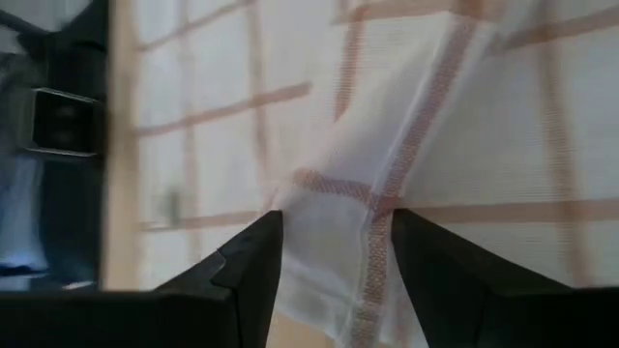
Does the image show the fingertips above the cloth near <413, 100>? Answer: No.
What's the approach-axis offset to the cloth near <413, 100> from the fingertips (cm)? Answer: Looking down the gripper's axis, the fingertips are behind the cloth near <413, 100> by 1.8 cm.
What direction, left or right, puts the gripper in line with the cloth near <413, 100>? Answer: With the gripper as reference, the cloth near <413, 100> sits to the right.
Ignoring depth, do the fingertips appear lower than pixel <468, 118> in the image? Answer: Yes.
